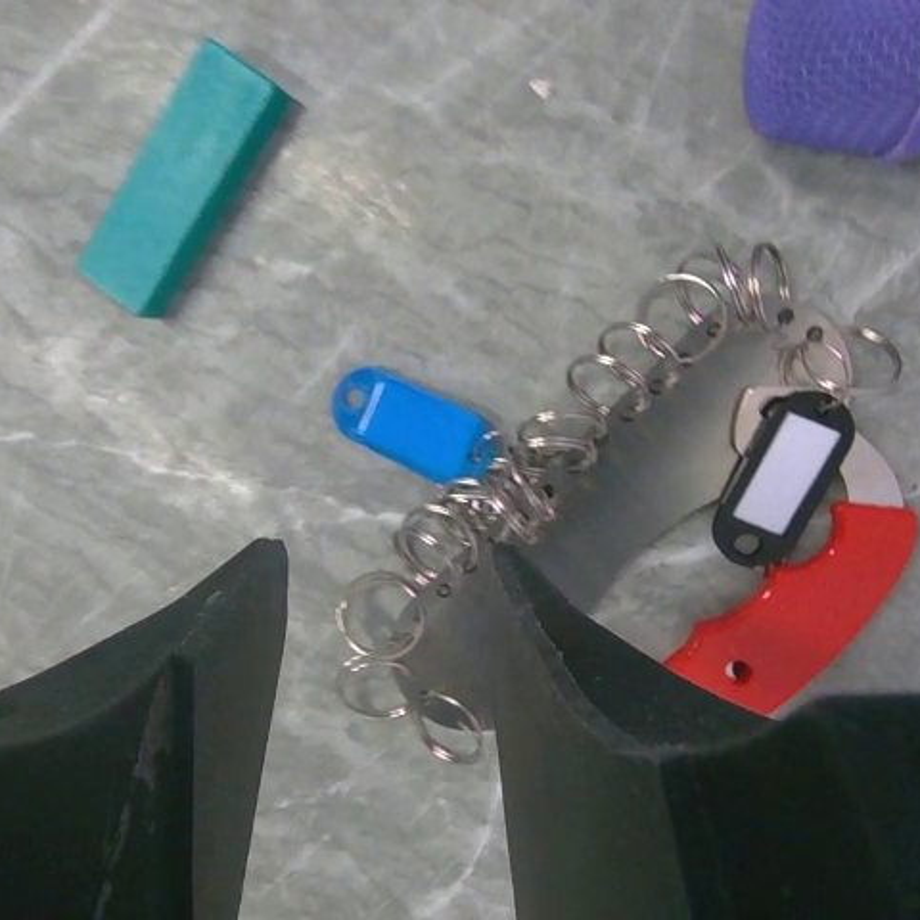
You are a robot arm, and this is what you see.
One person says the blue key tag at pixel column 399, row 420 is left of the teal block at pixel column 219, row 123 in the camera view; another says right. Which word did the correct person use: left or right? Right.
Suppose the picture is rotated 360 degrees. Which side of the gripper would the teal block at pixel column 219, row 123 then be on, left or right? Left.
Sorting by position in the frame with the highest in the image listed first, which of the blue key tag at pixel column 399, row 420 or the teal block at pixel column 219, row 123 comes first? The teal block.
